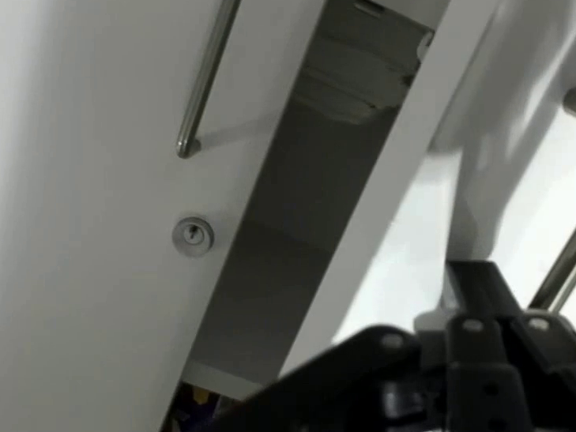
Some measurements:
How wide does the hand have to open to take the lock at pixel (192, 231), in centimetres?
Around 2.4cm across.
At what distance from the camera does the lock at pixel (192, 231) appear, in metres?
Approximately 0.324m.
